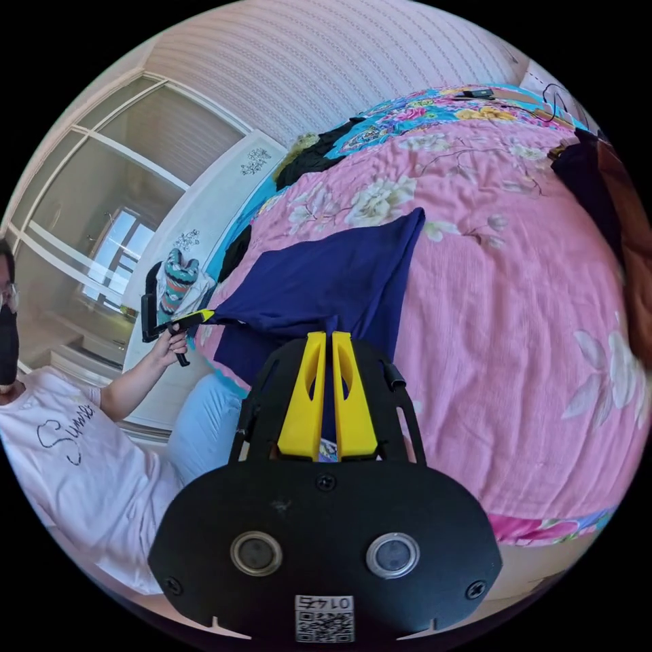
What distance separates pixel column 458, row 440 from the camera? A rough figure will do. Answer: 5 inches
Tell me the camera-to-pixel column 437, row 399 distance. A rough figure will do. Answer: 6 inches
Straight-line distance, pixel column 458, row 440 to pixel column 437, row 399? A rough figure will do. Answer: 2 inches
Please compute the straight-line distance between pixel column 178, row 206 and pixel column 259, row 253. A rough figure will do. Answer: 45 inches
